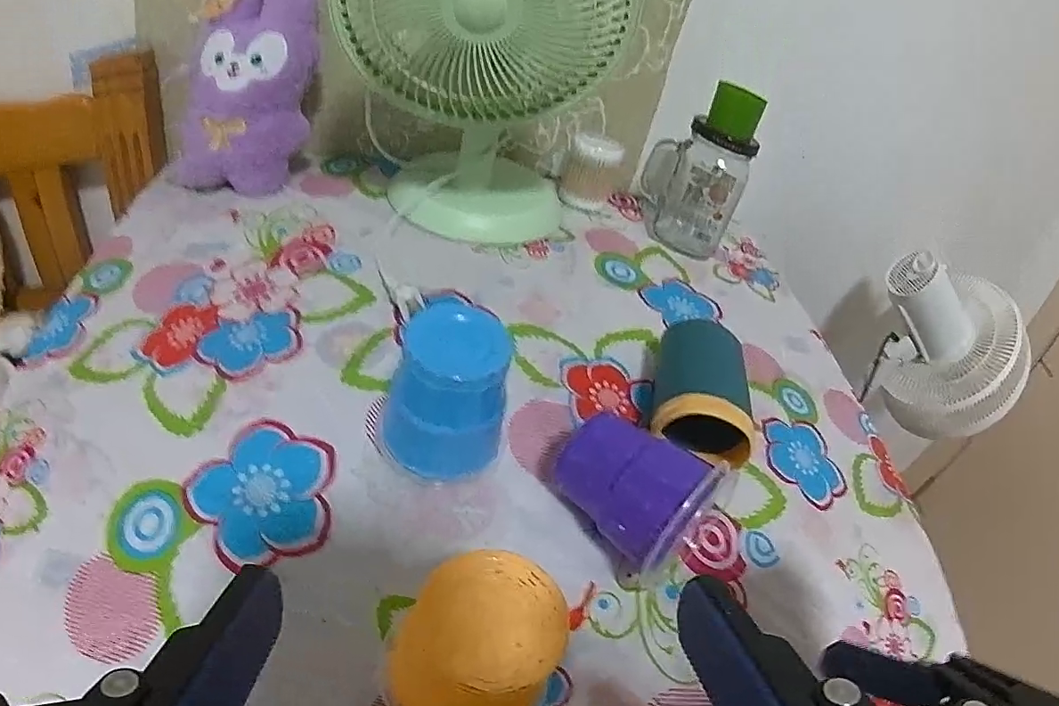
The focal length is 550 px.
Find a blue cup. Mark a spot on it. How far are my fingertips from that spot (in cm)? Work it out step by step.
Where the fingertips would meet: at (473, 563), depth ≈ 13.1 cm
Blue cup: at (447, 392), depth ≈ 25.3 cm
Ahead = object depth - fingertip depth = 25.3 - 13.1 = 12.2 cm
Right of the fingertips ≈ -1.2 cm
Down from the fingertips ≈ -4.8 cm
Straight-line distance = √(ahead² + right² + down²) = √(12.2² + (-1.2)² + (-4.8)²) = 13.2 cm
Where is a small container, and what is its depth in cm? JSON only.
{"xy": [591, 168], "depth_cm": 51.8}
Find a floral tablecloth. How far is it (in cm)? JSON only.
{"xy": [183, 600], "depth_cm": 23.2}
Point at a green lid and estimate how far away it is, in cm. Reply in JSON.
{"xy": [737, 112], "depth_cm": 41.8}
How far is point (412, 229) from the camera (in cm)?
47.2
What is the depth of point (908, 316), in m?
0.59
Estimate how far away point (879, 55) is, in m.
0.44
